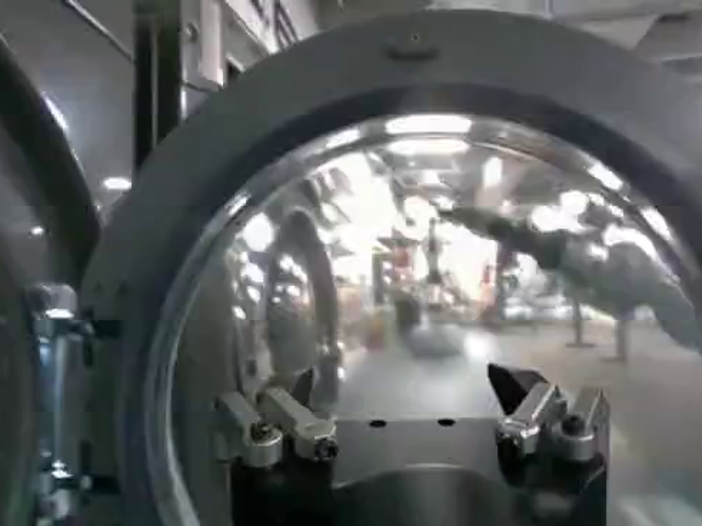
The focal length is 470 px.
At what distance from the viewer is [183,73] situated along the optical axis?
0.589m

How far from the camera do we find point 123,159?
0.496 meters

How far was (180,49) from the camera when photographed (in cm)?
58.0

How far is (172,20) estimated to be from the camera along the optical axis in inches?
22.51

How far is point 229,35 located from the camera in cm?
63.5

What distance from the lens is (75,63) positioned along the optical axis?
1.417ft

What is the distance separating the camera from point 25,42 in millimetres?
376

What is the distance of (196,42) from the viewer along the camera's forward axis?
0.592m
